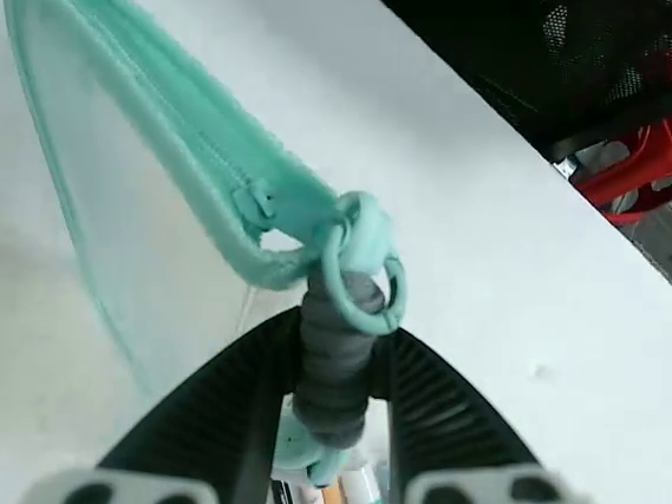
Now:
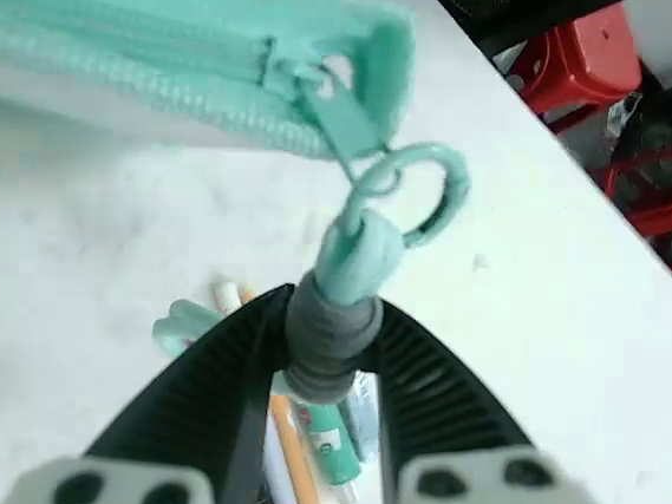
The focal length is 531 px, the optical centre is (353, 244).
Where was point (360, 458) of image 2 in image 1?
out of view
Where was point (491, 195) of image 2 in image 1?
[547, 272]
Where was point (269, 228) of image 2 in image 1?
hidden
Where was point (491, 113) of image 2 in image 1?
[548, 190]
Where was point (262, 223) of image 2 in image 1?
hidden
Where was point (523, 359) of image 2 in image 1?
[577, 438]
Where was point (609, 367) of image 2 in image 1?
[671, 445]
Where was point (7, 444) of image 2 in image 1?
out of view
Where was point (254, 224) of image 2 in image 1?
hidden
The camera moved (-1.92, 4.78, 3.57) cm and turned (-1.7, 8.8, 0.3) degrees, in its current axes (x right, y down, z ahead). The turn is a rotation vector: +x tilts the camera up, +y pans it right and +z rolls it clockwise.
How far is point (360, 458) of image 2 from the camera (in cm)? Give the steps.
Match in image 1: out of view, so can't triangulate
Depth ≈ 29.4 cm
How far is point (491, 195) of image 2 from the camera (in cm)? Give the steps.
Match in image 1: (547, 272)
Lens distortion: small
With the camera's turn undone = (547, 272) rotated by (1.7, -8.8, -0.3) degrees = (459, 255)
Disparity in y = 255 - 195 = 60 px
Pixels from centre = 255 - 244 = 11 px
Depth = (focal length · move down - pixels from centre · move ahead) / disparity = (531 · 4.78 - 11 · 3.57) / 60 = (2538.18 - 39.27) / 60 = 2498.91 / 60 = 41.6 cm
